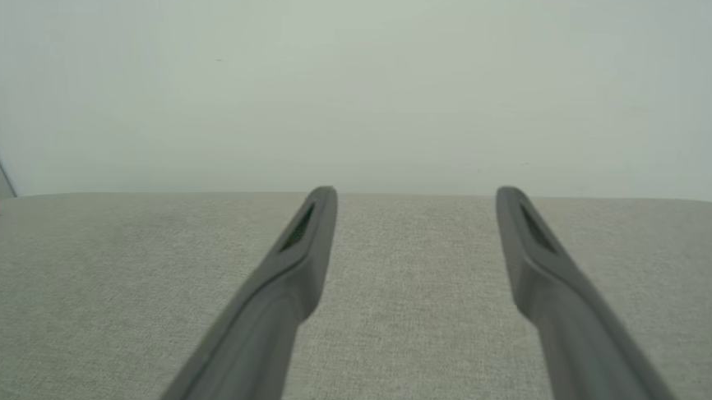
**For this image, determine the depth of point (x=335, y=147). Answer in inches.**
27.1 inches.

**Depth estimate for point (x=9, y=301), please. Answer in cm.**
38.4 centimetres.

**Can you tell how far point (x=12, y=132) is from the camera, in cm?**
85.7 centimetres.

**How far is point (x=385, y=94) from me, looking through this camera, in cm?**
62.6 centimetres.

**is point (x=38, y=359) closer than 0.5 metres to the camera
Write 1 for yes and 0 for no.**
1

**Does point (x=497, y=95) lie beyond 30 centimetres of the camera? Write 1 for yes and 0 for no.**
1

